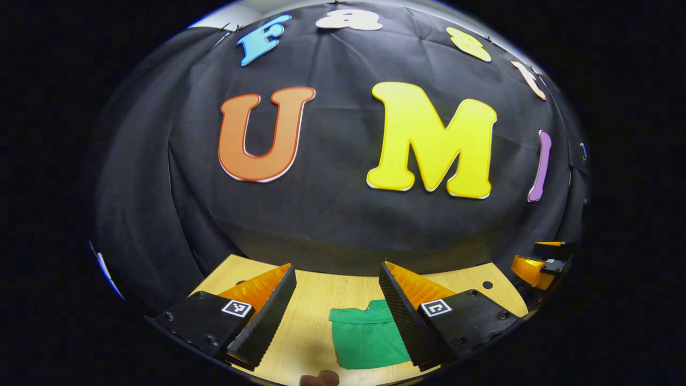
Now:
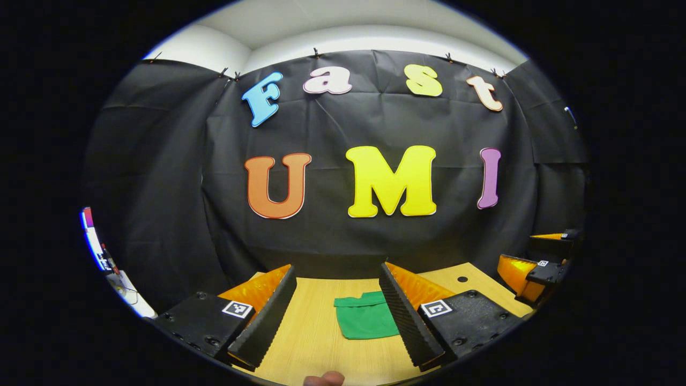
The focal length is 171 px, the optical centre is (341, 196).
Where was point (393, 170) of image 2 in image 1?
[444, 124]
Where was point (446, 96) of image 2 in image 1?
[495, 65]
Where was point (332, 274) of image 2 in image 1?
[330, 269]
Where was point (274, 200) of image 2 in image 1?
[252, 153]
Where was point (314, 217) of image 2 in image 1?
[310, 183]
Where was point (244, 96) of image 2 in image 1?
[240, 41]
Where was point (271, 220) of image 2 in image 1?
[246, 184]
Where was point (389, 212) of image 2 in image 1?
[430, 186]
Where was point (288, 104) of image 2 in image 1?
[293, 39]
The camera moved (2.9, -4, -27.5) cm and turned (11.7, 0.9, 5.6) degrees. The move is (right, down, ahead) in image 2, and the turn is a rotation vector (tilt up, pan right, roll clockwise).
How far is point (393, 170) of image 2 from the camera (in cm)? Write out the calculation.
Match in image 1: (444, 124)
Lens distortion: too large to triangulate
Estimated depth ~ 68.6 cm
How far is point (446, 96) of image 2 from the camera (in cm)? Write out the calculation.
Match in image 1: (495, 65)
Lens distortion: too large to triangulate
Estimated depth ~ 64.8 cm
